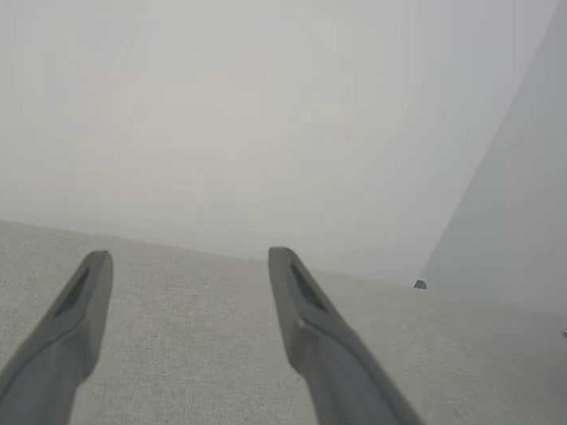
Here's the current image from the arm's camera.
the spot at (203, 52) camera distance ... 58.6cm
the spot at (299, 291) camera depth ... 8.8cm
the spot at (292, 392) or the spot at (453, 118) farther away ... The spot at (453, 118)
the spot at (303, 175) camera distance ... 70.9cm
